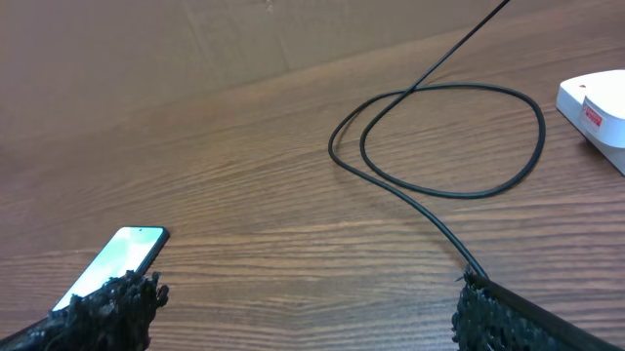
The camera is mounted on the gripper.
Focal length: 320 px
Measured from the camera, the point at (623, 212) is 21 cm away.
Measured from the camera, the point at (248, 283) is 26 cm away.
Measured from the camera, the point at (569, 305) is 18 cm away.
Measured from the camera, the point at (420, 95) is 39 cm away.
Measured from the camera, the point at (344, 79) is 49 cm away.
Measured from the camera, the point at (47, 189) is 53 cm away.
